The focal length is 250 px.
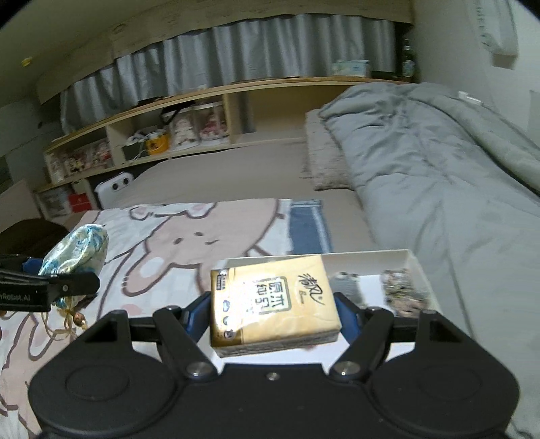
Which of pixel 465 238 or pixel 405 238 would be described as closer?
pixel 465 238

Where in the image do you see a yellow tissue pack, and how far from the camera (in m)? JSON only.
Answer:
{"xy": [272, 301], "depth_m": 0.120}

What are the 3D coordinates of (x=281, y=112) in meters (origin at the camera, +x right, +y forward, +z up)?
(0.029, 1.250, 0.662)

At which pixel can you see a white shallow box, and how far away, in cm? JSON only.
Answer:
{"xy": [414, 263], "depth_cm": 35.6}

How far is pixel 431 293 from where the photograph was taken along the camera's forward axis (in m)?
0.297

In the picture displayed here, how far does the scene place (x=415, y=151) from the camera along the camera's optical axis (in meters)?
0.538

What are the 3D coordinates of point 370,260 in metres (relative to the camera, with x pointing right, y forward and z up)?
(0.158, 0.396, -0.044)

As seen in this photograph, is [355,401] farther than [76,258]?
No

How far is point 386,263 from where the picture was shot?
395mm

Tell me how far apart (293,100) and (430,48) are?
0.828 metres

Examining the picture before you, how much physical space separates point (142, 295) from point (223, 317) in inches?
15.41

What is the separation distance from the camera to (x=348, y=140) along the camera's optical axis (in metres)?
0.659

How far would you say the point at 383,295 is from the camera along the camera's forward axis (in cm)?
36.6

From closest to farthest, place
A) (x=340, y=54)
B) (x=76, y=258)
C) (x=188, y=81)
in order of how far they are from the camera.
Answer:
(x=76, y=258) → (x=340, y=54) → (x=188, y=81)

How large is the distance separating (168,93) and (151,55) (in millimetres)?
315

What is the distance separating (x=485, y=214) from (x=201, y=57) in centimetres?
147.8

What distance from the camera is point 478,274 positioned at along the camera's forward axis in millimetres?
247

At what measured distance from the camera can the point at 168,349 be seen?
0.062 metres

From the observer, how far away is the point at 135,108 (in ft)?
3.263
